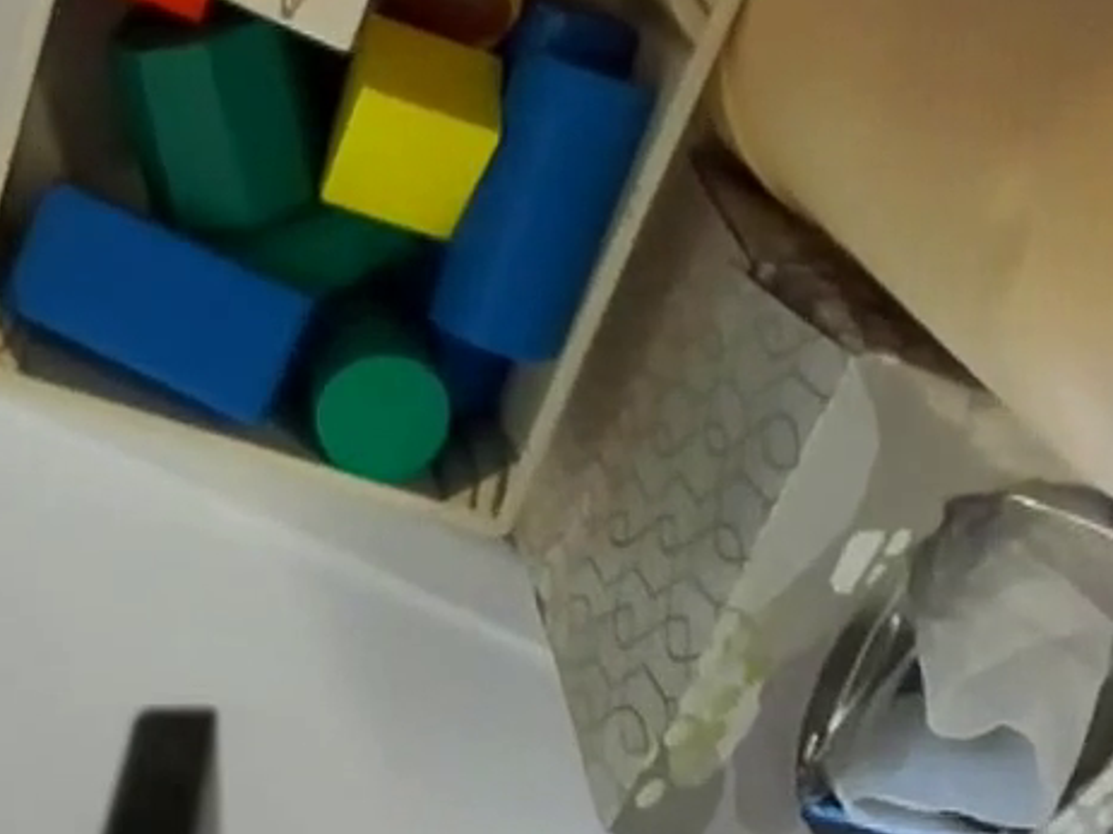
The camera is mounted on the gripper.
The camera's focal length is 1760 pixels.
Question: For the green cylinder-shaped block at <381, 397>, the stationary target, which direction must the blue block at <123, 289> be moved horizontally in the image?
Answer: right

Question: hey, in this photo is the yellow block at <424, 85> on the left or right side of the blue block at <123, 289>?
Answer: right

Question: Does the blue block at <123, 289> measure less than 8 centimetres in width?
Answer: yes

